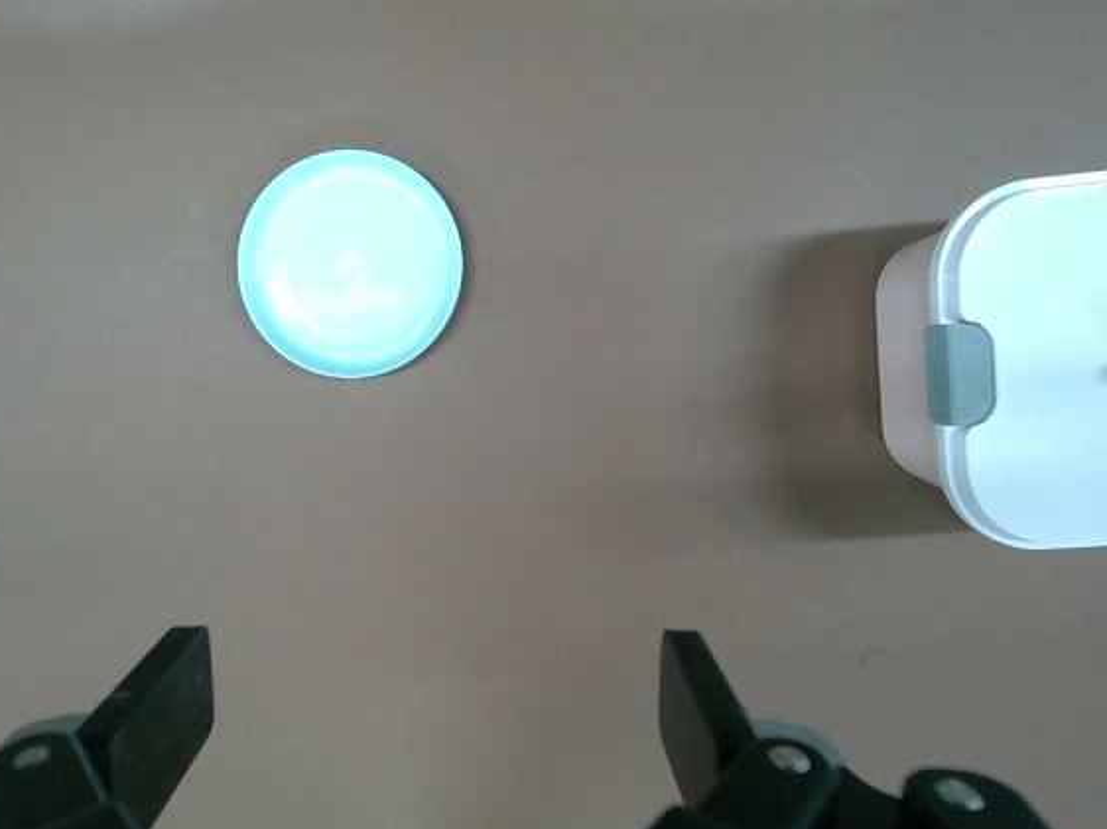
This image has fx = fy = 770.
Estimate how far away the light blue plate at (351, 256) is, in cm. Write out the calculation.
Real size ≈ 18.5 cm
Opposite edges: (350, 150), (350, 377)
Size in the image = 377 - 150 = 227 px
Distance from the camera = focal length × real size / size in the image = 770 × 18.5 / 227 = 62.8 cm
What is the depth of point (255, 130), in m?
0.636
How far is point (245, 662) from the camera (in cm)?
66.7
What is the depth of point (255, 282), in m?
0.630
